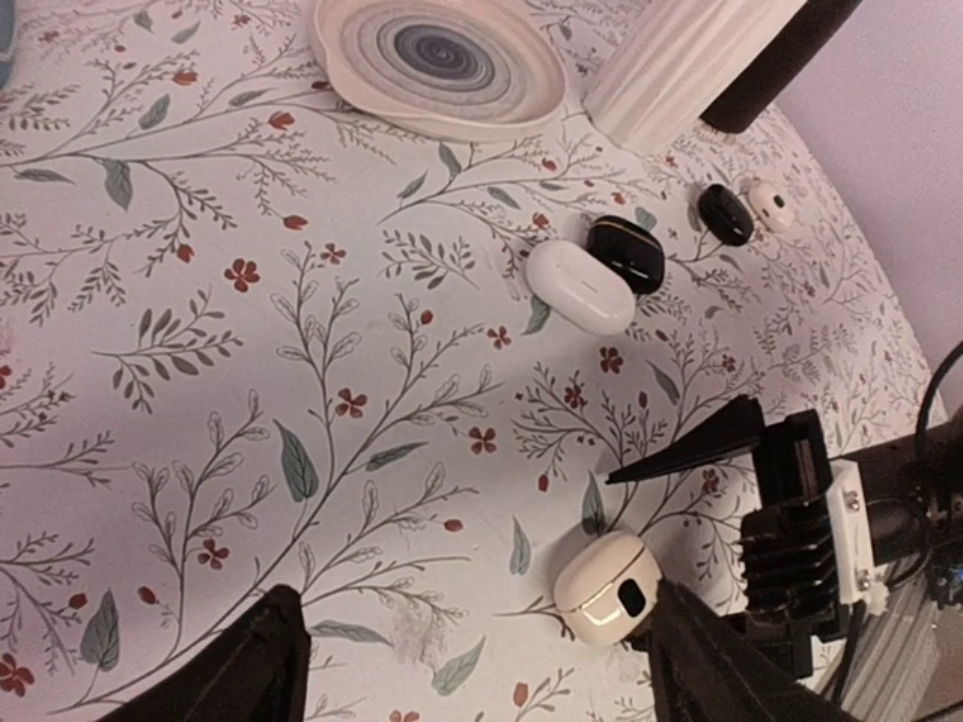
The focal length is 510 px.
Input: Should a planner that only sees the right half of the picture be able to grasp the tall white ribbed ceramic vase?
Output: yes
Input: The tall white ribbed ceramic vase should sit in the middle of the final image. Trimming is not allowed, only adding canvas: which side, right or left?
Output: right
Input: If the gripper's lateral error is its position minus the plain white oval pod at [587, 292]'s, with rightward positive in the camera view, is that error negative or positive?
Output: negative
